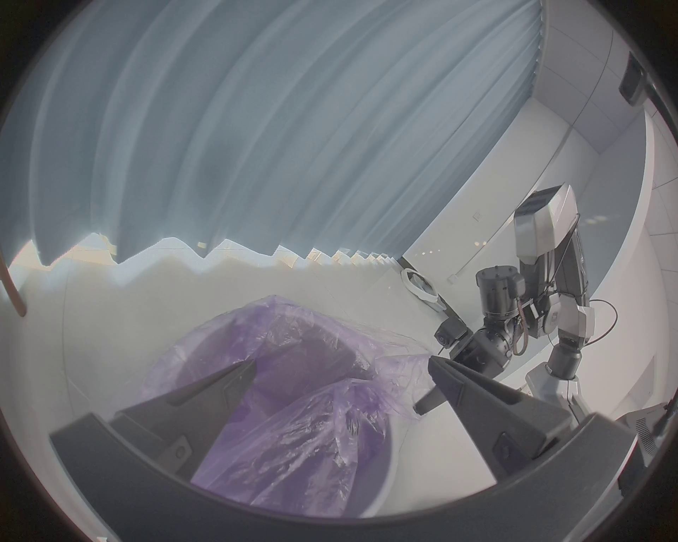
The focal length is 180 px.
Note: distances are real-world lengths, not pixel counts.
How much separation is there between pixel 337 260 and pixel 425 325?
730 mm

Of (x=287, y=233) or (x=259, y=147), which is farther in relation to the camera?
(x=287, y=233)

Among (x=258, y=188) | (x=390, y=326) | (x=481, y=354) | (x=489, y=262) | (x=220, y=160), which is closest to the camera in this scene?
(x=481, y=354)

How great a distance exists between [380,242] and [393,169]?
22.63 inches

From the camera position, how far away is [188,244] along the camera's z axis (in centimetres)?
40.7

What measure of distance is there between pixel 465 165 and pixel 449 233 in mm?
716

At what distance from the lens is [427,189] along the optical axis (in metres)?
1.017

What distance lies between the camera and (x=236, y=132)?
0.282 m

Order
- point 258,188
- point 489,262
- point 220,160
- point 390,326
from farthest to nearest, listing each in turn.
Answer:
1. point 489,262
2. point 390,326
3. point 258,188
4. point 220,160

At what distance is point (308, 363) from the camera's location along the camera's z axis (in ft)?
0.644

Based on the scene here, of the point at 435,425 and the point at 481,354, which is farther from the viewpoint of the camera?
the point at 435,425

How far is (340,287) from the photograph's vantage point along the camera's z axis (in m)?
0.826

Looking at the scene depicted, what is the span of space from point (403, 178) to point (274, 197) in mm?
634

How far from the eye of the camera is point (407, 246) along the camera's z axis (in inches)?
70.04

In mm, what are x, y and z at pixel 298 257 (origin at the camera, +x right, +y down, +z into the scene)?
(-173, -58, 787)

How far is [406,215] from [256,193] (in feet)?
3.167

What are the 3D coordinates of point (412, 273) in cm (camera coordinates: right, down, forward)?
(73.8, 2.9, 174.9)

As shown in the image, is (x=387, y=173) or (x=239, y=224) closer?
(x=239, y=224)

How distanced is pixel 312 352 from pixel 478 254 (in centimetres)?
197.5

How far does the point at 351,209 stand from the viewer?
0.770 m

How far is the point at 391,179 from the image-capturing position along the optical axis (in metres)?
0.764

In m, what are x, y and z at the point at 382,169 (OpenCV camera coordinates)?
(0.184, -0.419, 0.689)

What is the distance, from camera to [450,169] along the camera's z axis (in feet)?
3.305
